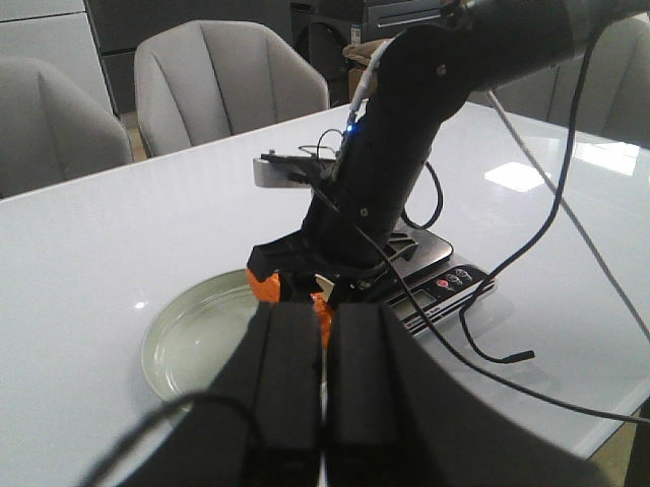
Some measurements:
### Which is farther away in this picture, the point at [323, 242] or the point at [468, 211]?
the point at [468, 211]

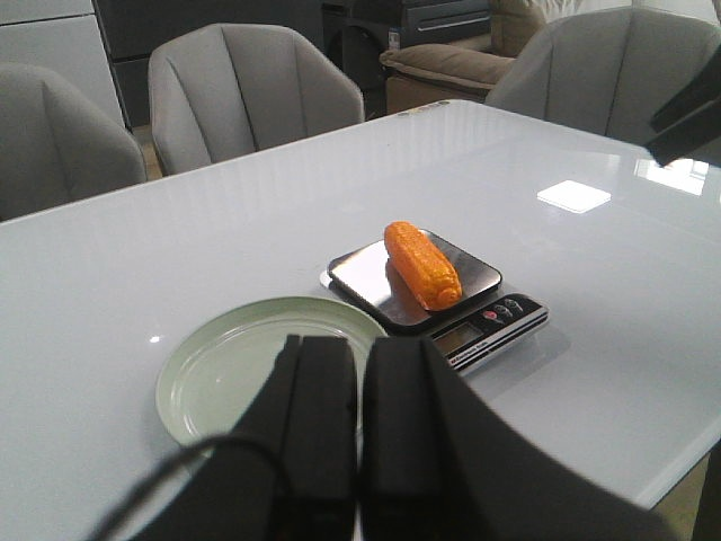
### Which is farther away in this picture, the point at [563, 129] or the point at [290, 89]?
the point at [290, 89]

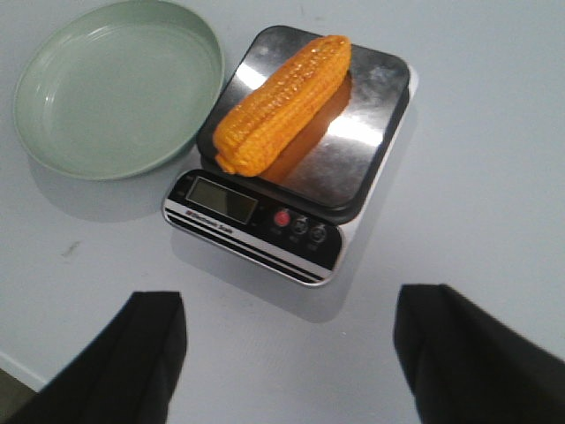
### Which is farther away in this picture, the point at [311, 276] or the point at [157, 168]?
the point at [157, 168]

